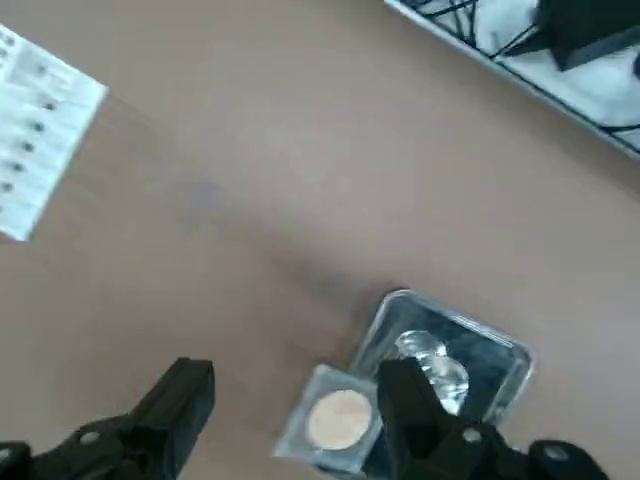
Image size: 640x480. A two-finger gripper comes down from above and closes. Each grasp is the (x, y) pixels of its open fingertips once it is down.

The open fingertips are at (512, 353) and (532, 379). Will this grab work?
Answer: No

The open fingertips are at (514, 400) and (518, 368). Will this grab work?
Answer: No

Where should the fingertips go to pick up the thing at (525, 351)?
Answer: [[507, 369], [535, 370]]

